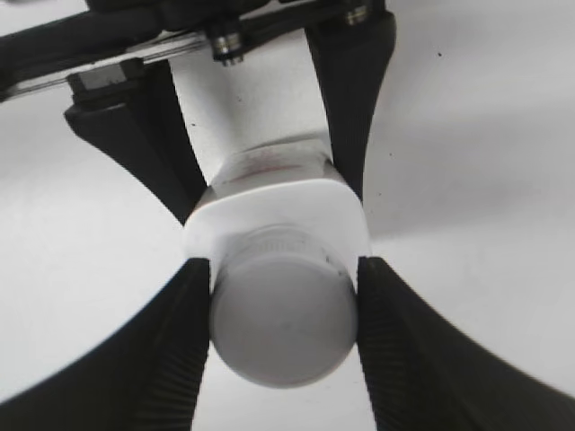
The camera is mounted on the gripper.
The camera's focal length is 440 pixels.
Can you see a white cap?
yes

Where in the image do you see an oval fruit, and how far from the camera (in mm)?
This photo doesn't show any oval fruit.

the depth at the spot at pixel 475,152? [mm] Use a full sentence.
In this image, the depth of the spot at pixel 475,152 is roughly 212 millimeters.

